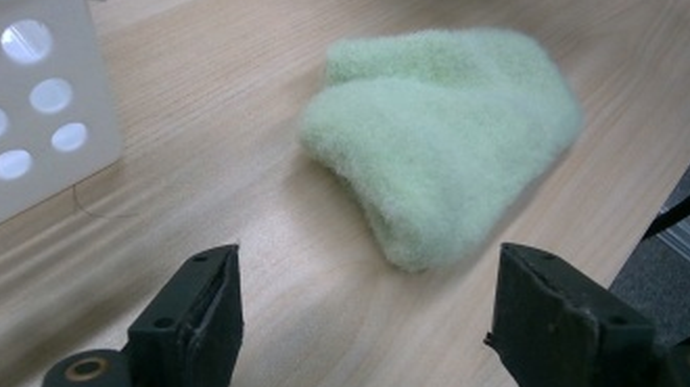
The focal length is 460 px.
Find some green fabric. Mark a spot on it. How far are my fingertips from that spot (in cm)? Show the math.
Where the fingertips would meet: at (373, 273), depth ≈ 11.4 cm
Green fabric: at (440, 122), depth ≈ 15.2 cm
Forward = object depth - fingertip depth = 15.2 - 11.4 = 3.8 cm
Right of the fingertips ≈ 2.6 cm
Down from the fingertips ≈ -4.8 cm
Distance = sqrt(forward^2 + right^2 + down^2) = sqrt(3.8^2 + 2.6^2 + (-4.8)^2) = 6.7 cm
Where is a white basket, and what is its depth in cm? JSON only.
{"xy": [3, 111], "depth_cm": 9.7}
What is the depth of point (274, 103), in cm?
16.5
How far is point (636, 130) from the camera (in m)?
0.200
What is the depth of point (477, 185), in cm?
14.8
